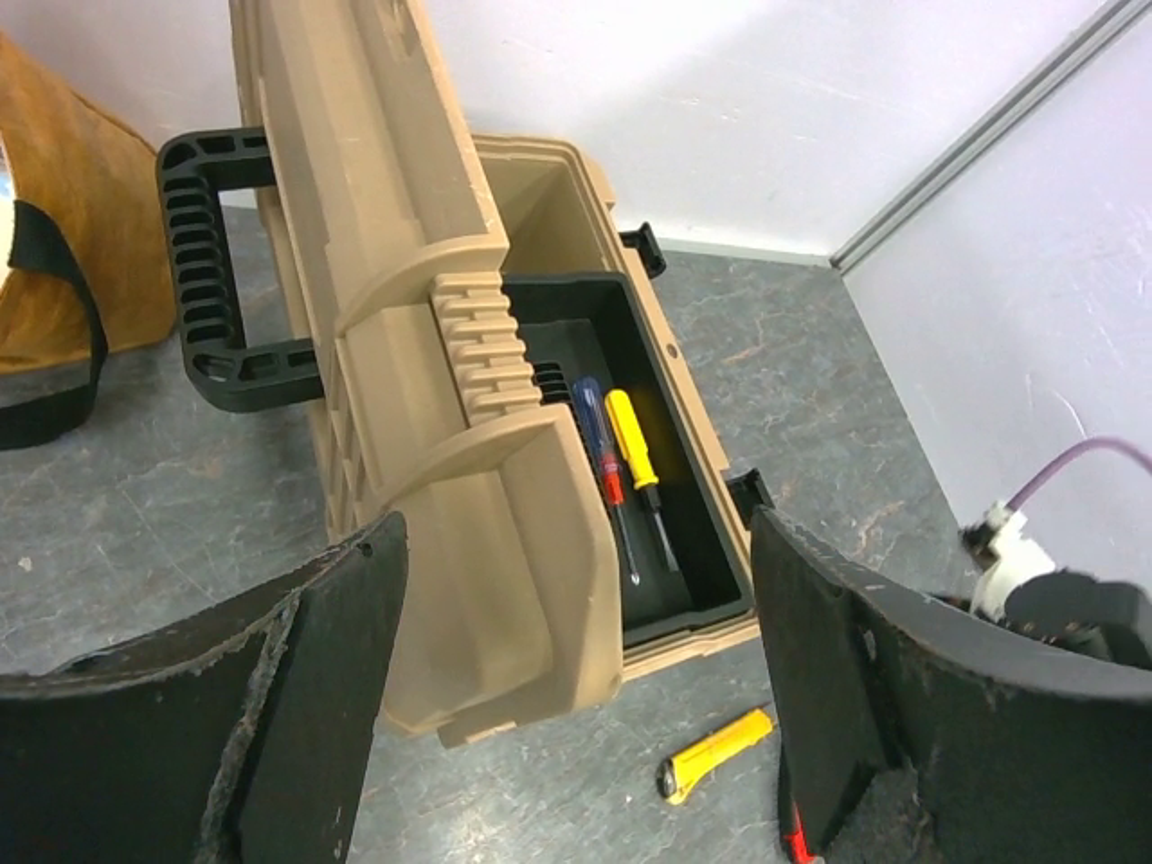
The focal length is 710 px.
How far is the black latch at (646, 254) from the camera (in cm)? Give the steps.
Real span ~ 4.7 cm
Edge pixels: (635, 231), (658, 276)
Apparent span = sqrt((658 - 635)**2 + (276 - 231)**2) = 51 px
Depth = focal length * real span / apparent span = 710 * 4.7 / 51 = 65.4 cm
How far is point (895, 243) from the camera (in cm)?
101.2
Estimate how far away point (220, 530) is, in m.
0.526
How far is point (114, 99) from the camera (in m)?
0.573
